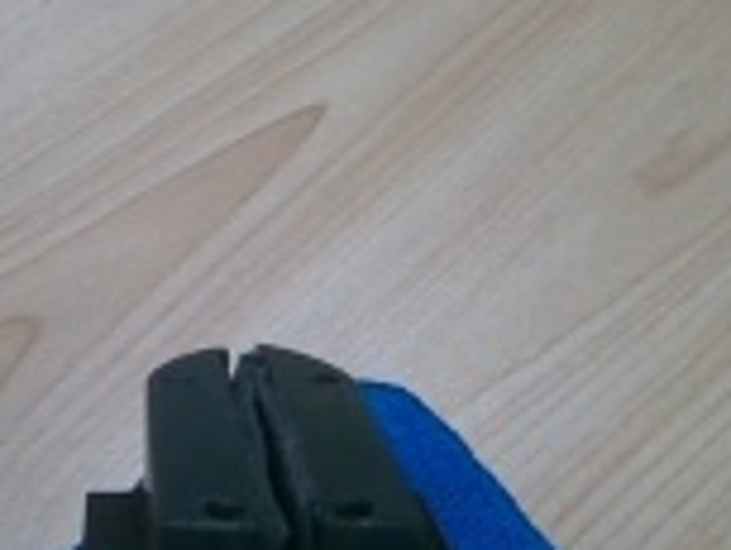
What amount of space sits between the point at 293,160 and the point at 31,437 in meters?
0.07

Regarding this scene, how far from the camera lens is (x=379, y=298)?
7.31 inches

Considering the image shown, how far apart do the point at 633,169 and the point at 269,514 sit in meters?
0.15

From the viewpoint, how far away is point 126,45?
20.2cm

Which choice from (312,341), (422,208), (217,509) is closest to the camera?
(217,509)

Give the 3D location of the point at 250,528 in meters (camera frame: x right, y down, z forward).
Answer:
(-0.009, 0.019, 0.079)

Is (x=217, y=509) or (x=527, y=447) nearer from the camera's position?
(x=217, y=509)

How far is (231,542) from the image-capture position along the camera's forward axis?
78mm

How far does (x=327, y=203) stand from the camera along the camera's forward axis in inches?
7.65

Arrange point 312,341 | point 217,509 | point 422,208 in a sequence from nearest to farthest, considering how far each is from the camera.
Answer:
point 217,509 < point 312,341 < point 422,208

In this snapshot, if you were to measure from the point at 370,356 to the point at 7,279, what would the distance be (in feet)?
0.21

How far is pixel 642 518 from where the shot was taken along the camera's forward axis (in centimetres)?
17.6

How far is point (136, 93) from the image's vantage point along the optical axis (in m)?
0.20

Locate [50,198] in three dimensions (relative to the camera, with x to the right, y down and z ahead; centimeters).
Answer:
(-5.6, -1.4, 17.9)

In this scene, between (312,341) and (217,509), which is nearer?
(217,509)

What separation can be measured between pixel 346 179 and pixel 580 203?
0.146 feet

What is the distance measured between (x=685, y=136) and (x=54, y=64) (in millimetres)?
124

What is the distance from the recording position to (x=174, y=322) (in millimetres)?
173

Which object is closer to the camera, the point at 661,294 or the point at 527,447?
the point at 527,447

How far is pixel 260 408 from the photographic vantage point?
103mm

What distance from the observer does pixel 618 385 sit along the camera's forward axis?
189 mm

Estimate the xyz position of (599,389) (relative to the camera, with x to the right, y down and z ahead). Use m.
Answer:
(0.038, 0.020, 0.187)
